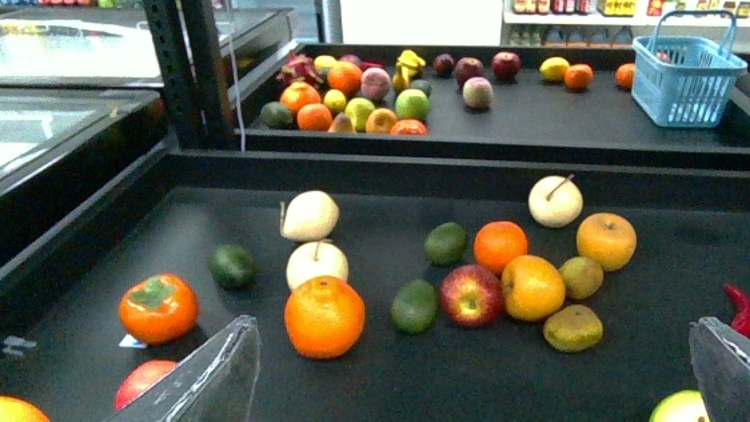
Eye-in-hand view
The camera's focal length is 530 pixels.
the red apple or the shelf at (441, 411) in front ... shelf
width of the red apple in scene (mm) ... 82
